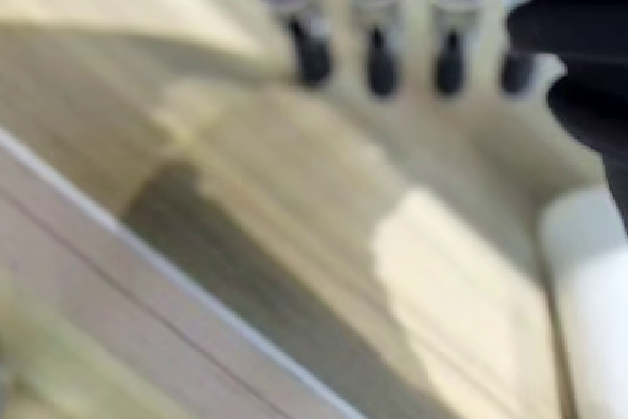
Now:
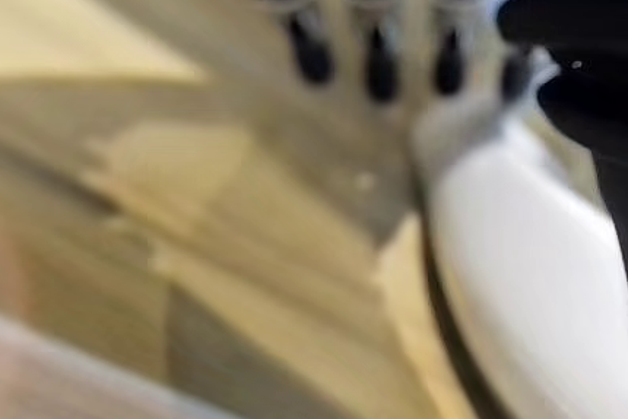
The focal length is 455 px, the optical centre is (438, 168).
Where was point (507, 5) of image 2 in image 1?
on the gripper
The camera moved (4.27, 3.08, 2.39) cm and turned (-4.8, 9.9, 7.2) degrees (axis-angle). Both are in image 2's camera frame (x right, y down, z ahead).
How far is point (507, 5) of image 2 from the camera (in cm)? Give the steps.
Same point in image 1: it moves with the camera, so can't triangulate
Depth by eye ≈ 8.0 cm
